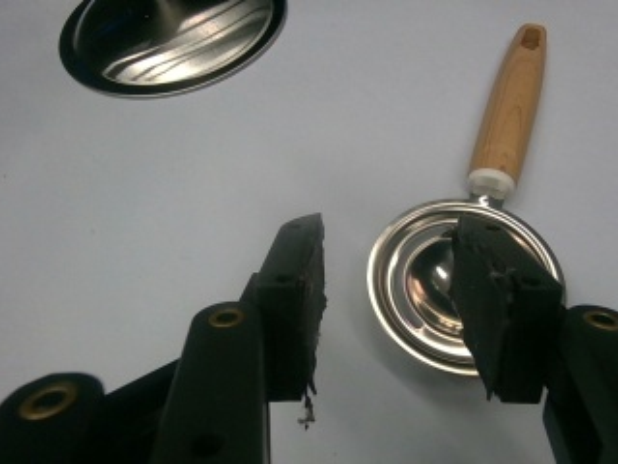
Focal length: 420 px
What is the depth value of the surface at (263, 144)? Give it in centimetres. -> 21.9 cm.
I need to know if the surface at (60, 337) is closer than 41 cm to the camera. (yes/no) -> Yes.
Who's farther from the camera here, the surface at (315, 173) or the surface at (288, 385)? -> The surface at (315, 173).
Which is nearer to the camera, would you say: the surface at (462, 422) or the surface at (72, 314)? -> The surface at (462, 422).
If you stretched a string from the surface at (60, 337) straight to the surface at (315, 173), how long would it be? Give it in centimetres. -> 12.9 cm.
